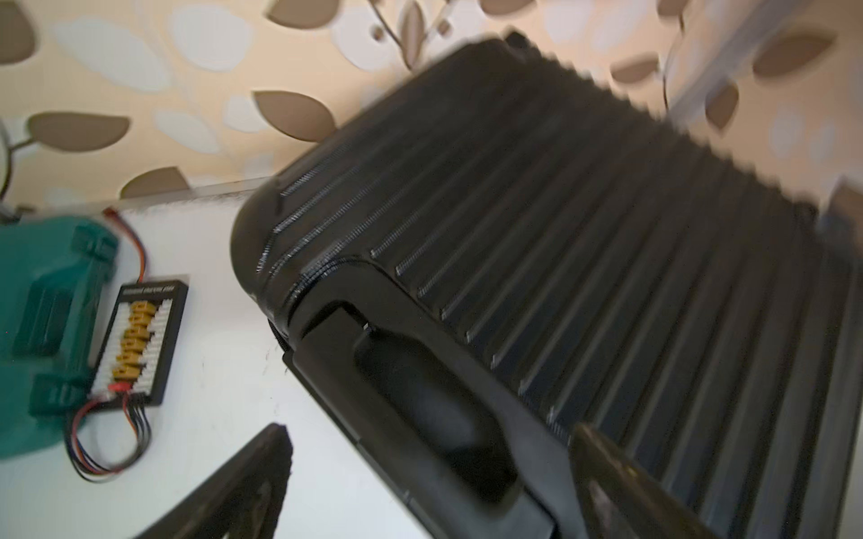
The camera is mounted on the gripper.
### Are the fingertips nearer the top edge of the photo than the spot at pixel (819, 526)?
Yes.

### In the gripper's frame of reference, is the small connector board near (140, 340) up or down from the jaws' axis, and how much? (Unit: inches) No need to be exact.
Go 5 inches down.

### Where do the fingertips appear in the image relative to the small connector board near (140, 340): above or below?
In the image, the fingertips are below the small connector board near (140, 340).

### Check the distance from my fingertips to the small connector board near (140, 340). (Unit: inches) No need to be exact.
My estimate: 16 inches.

